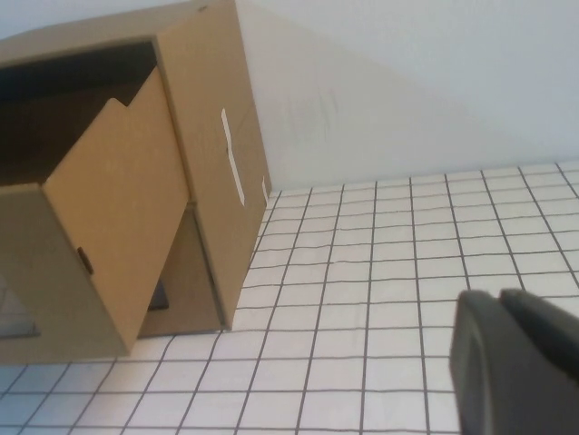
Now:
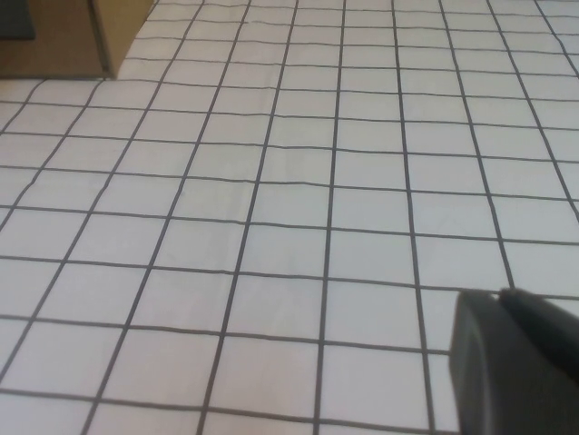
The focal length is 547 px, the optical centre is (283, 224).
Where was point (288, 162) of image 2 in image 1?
[385, 407]
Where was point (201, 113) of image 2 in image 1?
[304, 359]
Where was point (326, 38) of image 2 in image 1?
[402, 273]
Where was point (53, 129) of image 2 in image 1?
[185, 385]
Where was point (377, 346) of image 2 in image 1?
out of view
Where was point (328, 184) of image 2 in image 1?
[424, 430]
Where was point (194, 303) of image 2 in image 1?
out of view
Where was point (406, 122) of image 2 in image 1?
hidden
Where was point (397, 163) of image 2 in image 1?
hidden
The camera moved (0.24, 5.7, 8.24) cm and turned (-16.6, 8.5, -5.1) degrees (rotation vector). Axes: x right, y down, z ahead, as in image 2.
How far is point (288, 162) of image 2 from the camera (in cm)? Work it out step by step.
In image 1: (385, 407)
Lens distortion: small
With the camera's turn undone = (385, 407) rotated by (16.6, -8.5, 5.1) degrees = (290, 245)
Parallax in y = 245 - 162 = 83 px
Pixels from centre = 245 - 224 = 21 px
Depth = (focal length * move down - pixels from centre * move ahead) / parallax = (547 * 5.7 - 21 * 8.24) / 83 = (3117.9 - 173.04) / 83 = 2944.86 / 83 = 35.5 cm
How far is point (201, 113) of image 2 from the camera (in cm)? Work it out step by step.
In image 1: (304, 359)
Lens distortion: small
With the camera's turn undone = (304, 359) rotated by (16.6, -8.5, 5.1) degrees = (218, 196)
Parallax in y = 196 - 113 = 83 px
Pixels from centre = 196 - 224 = -28 px
Depth = (focal length * move down - pixels from centre * move ahead) / parallax = (547 * 5.7 - (-28) * 8.24) / 83 = (3117.9 - (-230.72)) / 83 = 3348.62 / 83 = 40.3 cm
